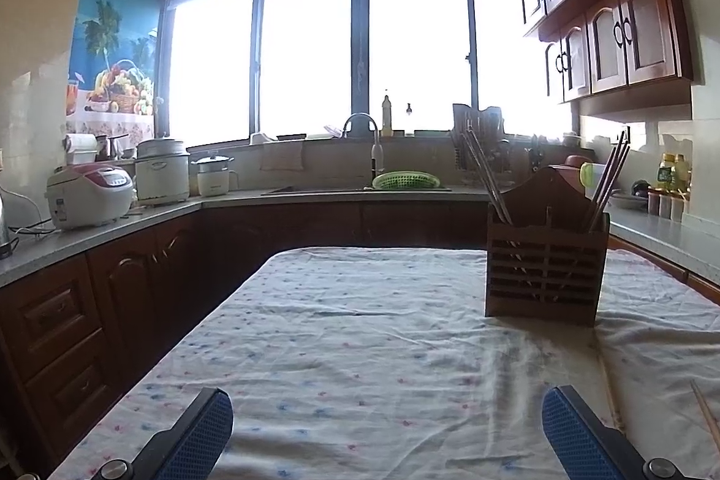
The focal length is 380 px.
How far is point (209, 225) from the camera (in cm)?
149.1
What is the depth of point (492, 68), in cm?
203.4
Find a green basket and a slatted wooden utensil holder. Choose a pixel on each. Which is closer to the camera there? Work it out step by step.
Green basket: at (397, 180), depth ~ 159.4 cm
Slatted wooden utensil holder: at (543, 263), depth ~ 40.3 cm
Depths: 40.3 < 159.4
Closer to the camera: slatted wooden utensil holder
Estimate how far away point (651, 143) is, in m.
1.387
